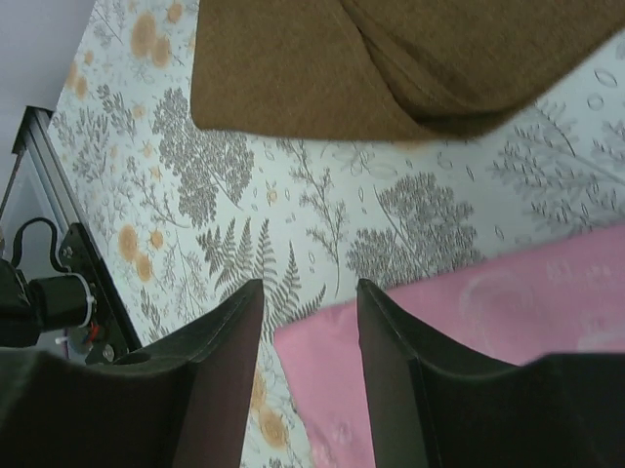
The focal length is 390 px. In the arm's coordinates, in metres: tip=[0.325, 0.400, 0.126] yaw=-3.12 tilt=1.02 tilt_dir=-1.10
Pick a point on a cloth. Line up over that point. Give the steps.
Cloth: at (518, 307)
Going straight down, the gripper lands at: (410, 269)
Error right in the picture ≈ 0.061 m
Error up in the picture ≈ -0.016 m
Picture right, in the arm's axes = (cos(yaw), sin(yaw)) = (cos(-3.12), sin(-3.12)) = (-1.000, -0.022)
Picture up, in the arm's axes = (-sin(yaw), cos(yaw)) = (0.022, -1.000)
Move = error right × picture right + error up × picture up = 0.061 × (-1.000, -0.022) + (-0.016) × (0.022, -1.000) = (-0.061, 0.015) m
Target = tip + move = (0.325, 0.400) + (-0.061, 0.015) = (0.264, 0.415) m
Distance to move = √((-0.061)² + 0.015²) = 0.063 m
Lined up already (within 0.02 m)? 0.063 ≥ 0.02, so no
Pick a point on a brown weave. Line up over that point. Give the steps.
Brown weave: at (298, 68)
Going straight down, the gripper lands at: (410, 269)
Error right in the picture ≈ -0.080 m
Error up in the picture ≈ 0.141 m
Picture right, in the arm's axes = (cos(yaw), sin(yaw)) = (cos(-3.12), sin(-3.12)) = (-1.000, -0.022)
Picture up, in the arm's axes = (-sin(yaw), cos(yaw)) = (0.022, -1.000)
Move = error right × picture right + error up × picture up = -0.080 × (-1.000, -0.022) + 0.141 × (0.022, -1.000) = (0.083, -0.139) m
Target = tip + move = (0.325, 0.400) + (0.083, -0.139) = (0.408, 0.261) m
Distance to move = √(0.083² + (-0.139)²) = 0.162 m
Lined up already (within 0.02 m)? 0.162 ≥ 0.02, so no
